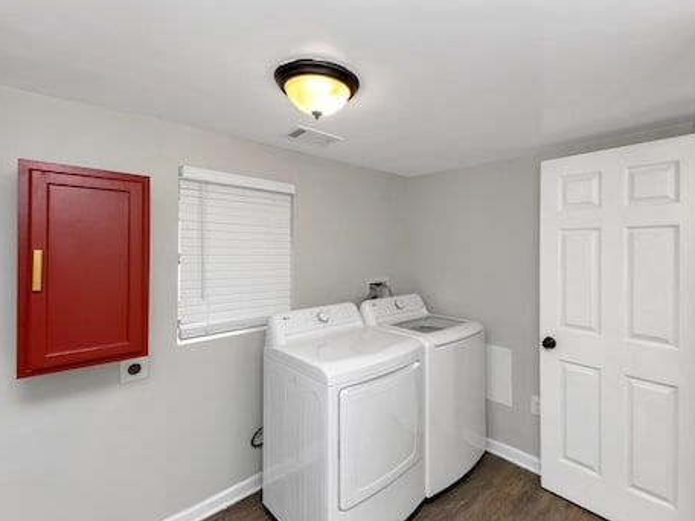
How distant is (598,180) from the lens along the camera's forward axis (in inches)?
74.6

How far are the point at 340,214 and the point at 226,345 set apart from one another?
1.20m

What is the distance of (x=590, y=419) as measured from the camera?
6.53 feet

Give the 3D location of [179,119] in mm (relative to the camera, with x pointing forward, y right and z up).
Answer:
(1988, -875, 759)

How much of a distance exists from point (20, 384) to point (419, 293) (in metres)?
2.48

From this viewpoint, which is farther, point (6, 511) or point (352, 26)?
point (6, 511)

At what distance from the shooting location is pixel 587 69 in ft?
4.13

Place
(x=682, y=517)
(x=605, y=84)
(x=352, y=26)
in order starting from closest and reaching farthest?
1. (x=352, y=26)
2. (x=605, y=84)
3. (x=682, y=517)

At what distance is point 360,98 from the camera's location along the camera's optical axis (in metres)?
1.61

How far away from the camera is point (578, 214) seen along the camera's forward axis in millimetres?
1976

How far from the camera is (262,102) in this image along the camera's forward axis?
1714 mm

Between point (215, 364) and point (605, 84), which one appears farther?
point (215, 364)

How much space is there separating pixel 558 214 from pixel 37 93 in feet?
8.88

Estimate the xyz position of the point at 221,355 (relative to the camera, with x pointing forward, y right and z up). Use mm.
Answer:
(2248, -709, -542)

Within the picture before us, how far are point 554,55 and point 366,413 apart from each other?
1715 mm

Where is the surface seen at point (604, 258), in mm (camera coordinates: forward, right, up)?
(1879, 1445, 17)

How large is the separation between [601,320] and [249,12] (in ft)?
7.21

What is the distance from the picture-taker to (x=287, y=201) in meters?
2.51

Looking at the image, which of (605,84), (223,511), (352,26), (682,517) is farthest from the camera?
(223,511)

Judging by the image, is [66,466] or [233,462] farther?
[233,462]

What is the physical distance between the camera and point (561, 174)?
2.05m

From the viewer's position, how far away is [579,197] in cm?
198

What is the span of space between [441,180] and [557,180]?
1024 millimetres
